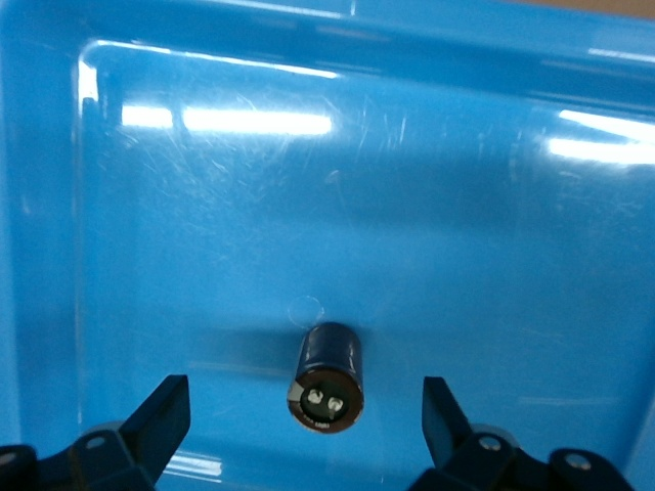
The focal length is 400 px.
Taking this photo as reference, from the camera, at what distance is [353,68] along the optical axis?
15.9 centimetres

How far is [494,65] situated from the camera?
0.145 meters

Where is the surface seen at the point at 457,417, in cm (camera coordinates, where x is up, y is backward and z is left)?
(-5.1, -11.9, -3.8)

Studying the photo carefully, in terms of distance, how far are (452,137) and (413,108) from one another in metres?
0.020

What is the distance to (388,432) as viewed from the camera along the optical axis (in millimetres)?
202

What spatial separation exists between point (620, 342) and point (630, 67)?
0.122 m

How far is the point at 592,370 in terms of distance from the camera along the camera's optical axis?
18.8cm

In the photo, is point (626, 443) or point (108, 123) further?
point (626, 443)

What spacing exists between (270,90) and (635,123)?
151 millimetres

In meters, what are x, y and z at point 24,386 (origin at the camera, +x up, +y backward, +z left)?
(-0.062, -0.180, 0.140)

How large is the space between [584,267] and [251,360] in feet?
0.531

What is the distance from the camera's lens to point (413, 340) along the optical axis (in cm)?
18.9

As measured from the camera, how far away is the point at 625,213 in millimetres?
170

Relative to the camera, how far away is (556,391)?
0.192 m

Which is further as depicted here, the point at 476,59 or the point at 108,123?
the point at 108,123

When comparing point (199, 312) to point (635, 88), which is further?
point (199, 312)

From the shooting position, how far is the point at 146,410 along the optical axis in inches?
4.81
